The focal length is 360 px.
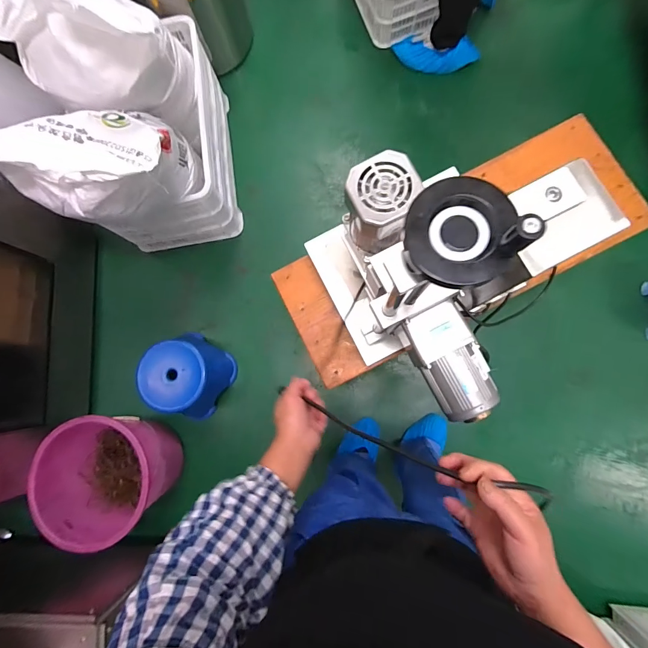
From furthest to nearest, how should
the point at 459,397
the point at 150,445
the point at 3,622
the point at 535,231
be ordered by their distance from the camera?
1. the point at 150,445
2. the point at 3,622
3. the point at 459,397
4. the point at 535,231

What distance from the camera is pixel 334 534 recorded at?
1.366 ft

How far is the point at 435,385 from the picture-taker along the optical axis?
1.812 ft

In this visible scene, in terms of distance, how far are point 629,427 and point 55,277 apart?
203.8 centimetres

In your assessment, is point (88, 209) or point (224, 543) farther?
point (88, 209)

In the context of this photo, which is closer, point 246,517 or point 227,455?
point 246,517

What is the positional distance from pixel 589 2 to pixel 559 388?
5.266ft

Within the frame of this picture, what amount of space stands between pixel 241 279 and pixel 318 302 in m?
0.662

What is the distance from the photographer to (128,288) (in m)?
1.460

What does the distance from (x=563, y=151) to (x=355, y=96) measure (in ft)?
2.963

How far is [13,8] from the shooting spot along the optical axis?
806 millimetres

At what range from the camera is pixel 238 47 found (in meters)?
1.446

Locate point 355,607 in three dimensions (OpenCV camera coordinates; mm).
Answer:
(31, 279, 360)

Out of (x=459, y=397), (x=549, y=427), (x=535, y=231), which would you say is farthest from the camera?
(x=549, y=427)

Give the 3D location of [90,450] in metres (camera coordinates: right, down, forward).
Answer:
(-0.769, 0.415, 1.200)

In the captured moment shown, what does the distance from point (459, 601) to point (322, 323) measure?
57.3cm

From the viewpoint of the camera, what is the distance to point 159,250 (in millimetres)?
1423

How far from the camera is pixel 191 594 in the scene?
296 mm

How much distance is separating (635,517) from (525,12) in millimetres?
2051

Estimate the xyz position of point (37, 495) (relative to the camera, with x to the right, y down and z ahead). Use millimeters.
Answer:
(-849, 507, 1079)

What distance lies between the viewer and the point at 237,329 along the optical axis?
1389 millimetres

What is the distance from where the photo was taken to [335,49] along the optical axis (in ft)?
4.840

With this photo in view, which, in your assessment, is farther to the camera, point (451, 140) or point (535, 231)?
point (451, 140)
